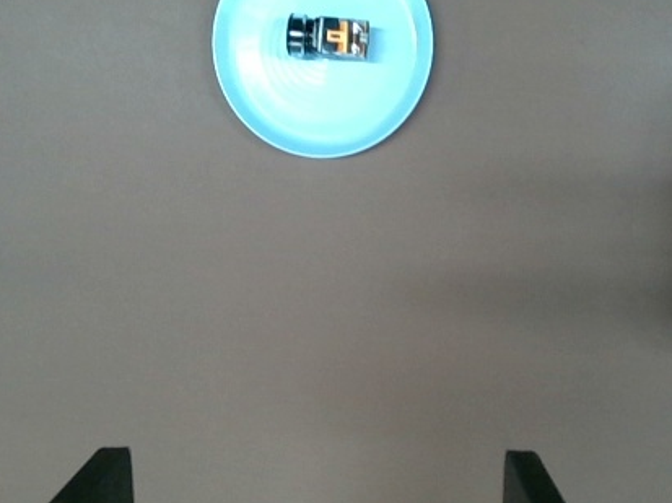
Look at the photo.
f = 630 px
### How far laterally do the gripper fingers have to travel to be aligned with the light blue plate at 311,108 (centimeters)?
From here, 3.1 centimeters to the left.

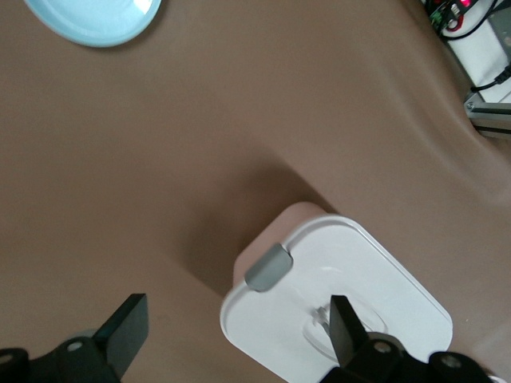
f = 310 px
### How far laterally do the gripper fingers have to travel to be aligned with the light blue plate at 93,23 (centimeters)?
From here, 21.1 centimeters to the left.

